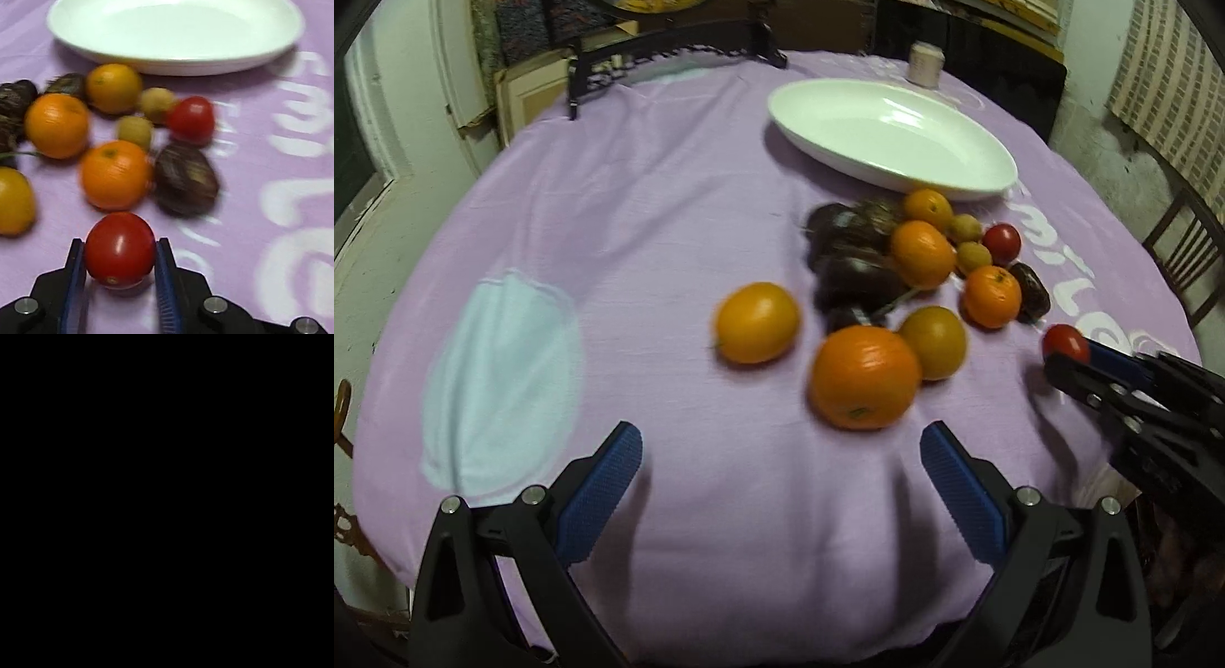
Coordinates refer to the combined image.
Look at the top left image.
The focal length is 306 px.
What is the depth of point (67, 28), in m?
0.28
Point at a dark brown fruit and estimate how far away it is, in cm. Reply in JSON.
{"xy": [186, 180], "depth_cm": 14.7}
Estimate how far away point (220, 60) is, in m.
0.19
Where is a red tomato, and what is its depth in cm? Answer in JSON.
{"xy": [119, 249], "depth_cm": 11.0}
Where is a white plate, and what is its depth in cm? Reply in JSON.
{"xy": [285, 10], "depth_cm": 25.6}
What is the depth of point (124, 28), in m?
0.29
